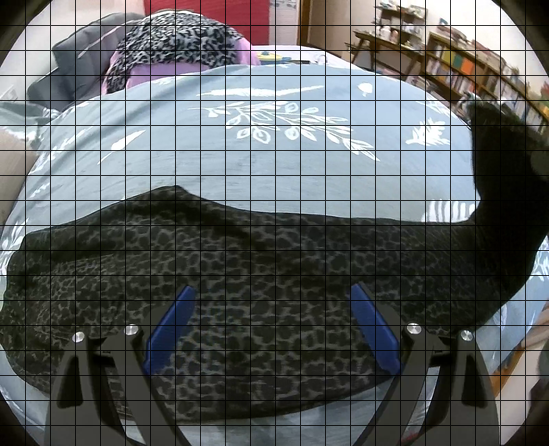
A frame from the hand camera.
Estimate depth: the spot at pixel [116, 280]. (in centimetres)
Maybe 14.7cm.
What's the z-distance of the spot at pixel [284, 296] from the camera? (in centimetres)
Around 16.9cm.
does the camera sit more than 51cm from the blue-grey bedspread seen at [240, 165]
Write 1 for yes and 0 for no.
0
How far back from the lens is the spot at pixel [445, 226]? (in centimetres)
Roughly 20.0cm from the viewpoint.
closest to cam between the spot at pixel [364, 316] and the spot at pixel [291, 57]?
Going with the spot at pixel [364, 316].
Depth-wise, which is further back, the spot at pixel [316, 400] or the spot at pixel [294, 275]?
The spot at pixel [294, 275] sits farther back.
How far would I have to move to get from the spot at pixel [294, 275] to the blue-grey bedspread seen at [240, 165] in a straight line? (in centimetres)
~16.9cm
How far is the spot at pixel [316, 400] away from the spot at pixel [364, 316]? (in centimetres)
Somewhere around 7.6cm.
